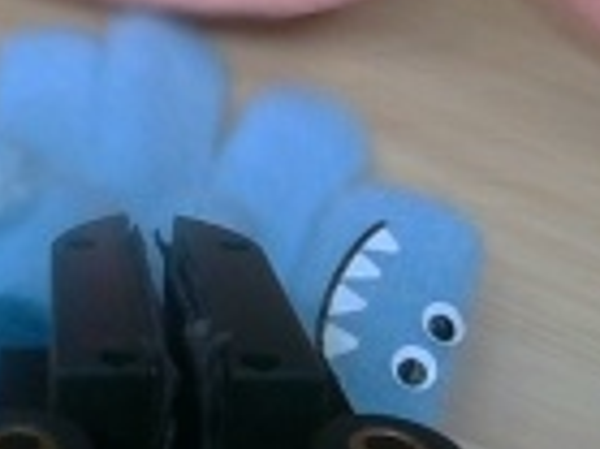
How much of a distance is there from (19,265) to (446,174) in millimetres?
73

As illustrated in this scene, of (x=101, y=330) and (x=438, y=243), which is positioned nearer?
(x=101, y=330)

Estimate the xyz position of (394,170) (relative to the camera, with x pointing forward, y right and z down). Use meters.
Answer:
(0.152, 0.013, -0.008)

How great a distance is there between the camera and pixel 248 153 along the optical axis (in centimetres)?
12.6

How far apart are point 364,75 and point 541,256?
39mm

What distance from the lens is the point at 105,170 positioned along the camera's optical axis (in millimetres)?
118

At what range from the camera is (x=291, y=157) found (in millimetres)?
128

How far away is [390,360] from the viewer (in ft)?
0.379

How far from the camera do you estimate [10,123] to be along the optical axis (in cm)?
12.3

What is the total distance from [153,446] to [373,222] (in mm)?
55

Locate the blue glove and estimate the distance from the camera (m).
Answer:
(92, 148), 0.121 m

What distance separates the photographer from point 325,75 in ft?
0.521

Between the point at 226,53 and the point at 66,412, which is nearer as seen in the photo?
the point at 66,412

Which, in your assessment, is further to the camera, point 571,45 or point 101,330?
point 571,45

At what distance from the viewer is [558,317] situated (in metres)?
0.144

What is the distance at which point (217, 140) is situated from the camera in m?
0.136

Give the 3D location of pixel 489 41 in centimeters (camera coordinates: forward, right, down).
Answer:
(17.0, 3.0, -3.0)

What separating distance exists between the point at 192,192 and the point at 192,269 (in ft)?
0.099
